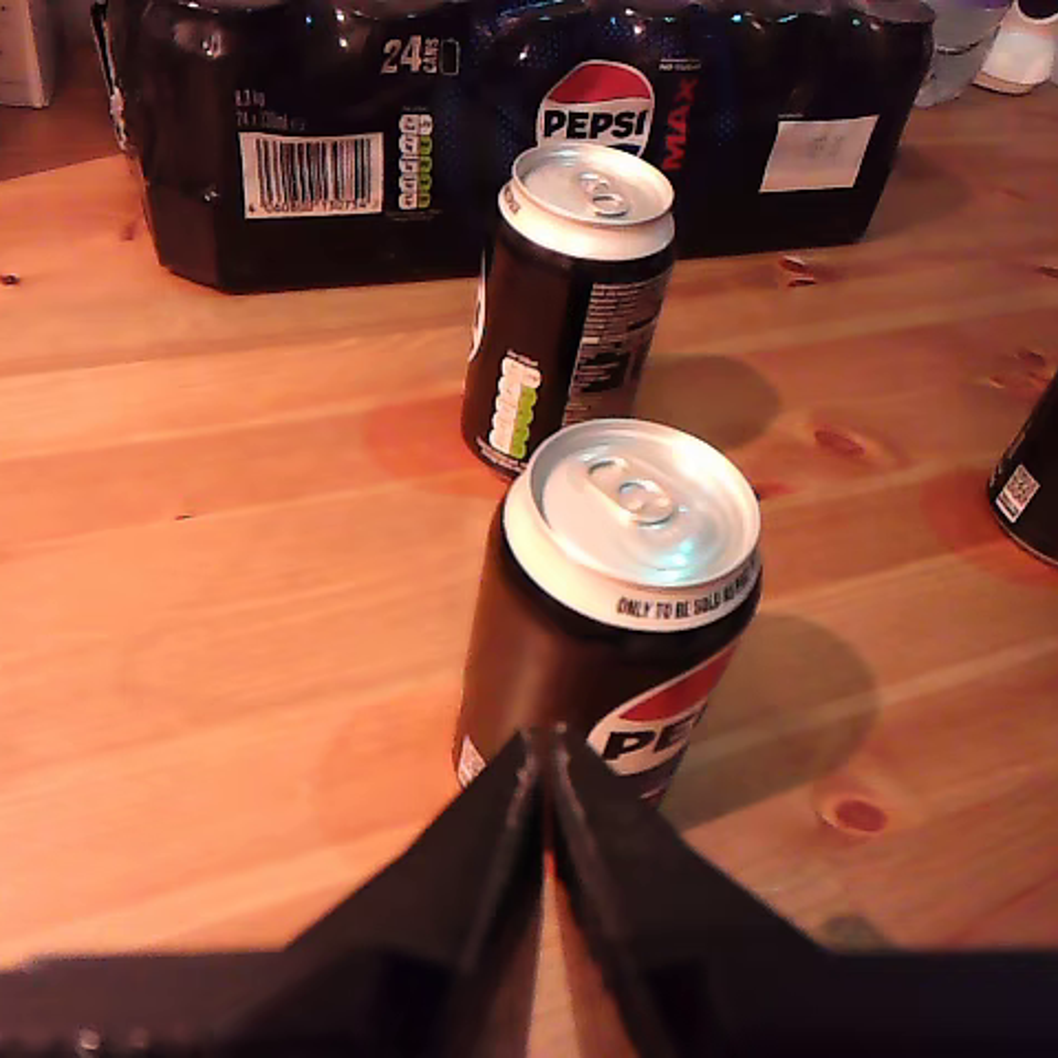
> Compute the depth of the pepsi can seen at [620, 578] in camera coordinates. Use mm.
I'd estimate 209mm.
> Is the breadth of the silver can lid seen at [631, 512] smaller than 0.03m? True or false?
false
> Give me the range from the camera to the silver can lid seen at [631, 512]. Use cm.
22.2cm, roughly.
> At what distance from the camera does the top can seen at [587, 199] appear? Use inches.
That's 12.7in.
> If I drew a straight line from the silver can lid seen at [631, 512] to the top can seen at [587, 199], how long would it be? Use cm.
It's about 14.4cm.
